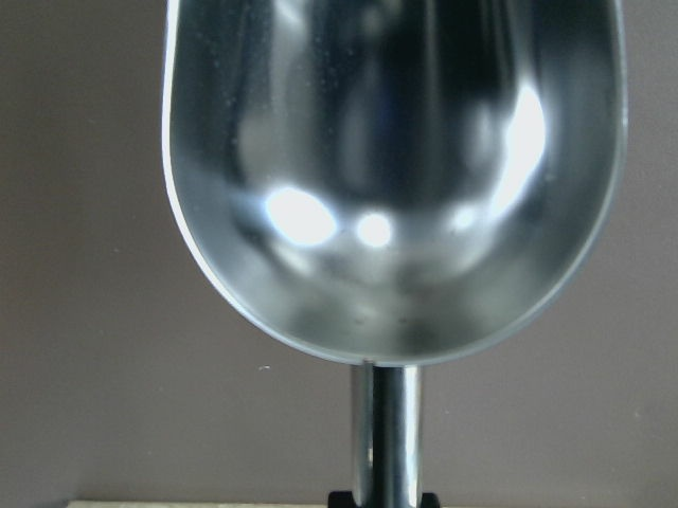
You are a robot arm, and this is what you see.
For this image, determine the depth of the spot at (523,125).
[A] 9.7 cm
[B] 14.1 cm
B
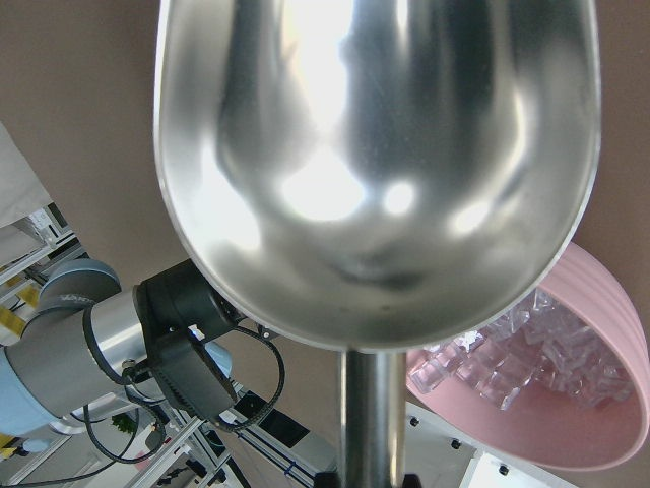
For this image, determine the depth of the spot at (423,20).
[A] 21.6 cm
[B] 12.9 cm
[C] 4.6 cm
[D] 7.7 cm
B
